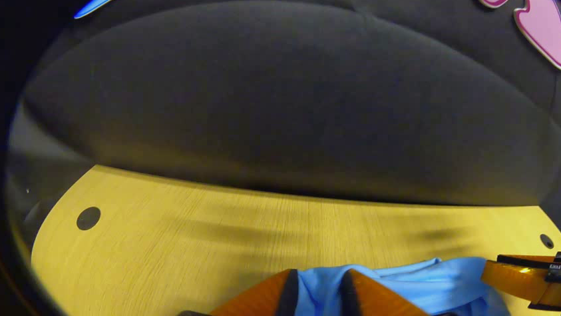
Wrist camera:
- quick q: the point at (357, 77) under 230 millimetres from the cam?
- Yes
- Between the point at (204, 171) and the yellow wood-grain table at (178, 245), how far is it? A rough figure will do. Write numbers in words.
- One hundred seven millimetres
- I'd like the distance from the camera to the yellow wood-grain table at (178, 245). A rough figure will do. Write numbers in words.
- One hundred eighty-seven millimetres
